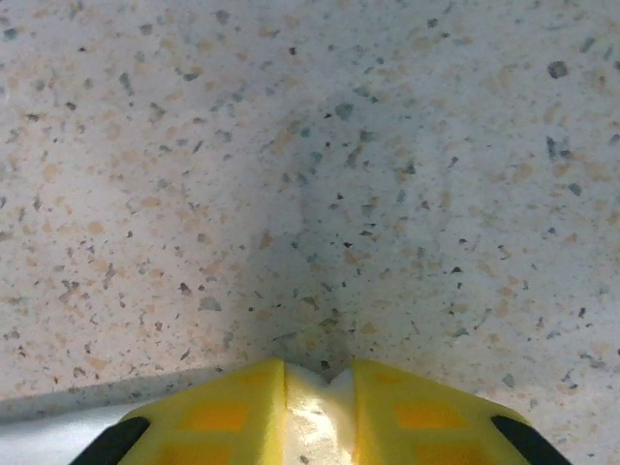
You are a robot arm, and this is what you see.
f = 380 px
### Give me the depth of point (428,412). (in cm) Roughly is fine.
7 cm

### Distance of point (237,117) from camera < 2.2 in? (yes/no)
no

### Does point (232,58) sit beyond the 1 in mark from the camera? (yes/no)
yes

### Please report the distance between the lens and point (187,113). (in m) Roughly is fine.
0.08 m

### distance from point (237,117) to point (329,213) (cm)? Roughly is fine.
3 cm

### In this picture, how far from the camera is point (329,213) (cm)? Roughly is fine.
8 cm

